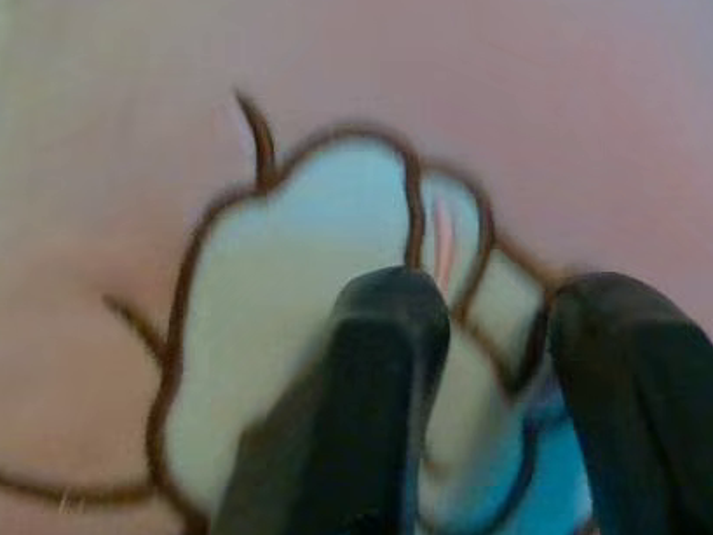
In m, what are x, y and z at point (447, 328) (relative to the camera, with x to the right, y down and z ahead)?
(0.013, 0.008, 0.096)

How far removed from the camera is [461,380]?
10.9 centimetres

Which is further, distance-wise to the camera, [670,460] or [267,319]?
[267,319]

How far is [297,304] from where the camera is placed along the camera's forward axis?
104mm

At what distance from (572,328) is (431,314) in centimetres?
1.9

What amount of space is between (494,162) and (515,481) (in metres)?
0.054

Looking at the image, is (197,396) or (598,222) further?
(598,222)

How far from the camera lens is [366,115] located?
0.394ft

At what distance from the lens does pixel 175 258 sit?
10.7 cm

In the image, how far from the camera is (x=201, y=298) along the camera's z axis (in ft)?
0.339

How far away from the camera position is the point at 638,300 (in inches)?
3.39

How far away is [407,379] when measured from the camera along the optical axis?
70 millimetres

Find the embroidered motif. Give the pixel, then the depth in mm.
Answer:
(314, 290), 105 mm

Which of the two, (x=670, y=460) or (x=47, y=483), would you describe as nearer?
(x=670, y=460)

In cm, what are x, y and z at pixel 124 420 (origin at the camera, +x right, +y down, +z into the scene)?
(-3.0, 2.0, 9.7)

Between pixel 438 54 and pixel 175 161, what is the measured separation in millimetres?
50

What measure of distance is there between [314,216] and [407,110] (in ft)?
0.089

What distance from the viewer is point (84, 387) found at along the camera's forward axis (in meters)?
0.100
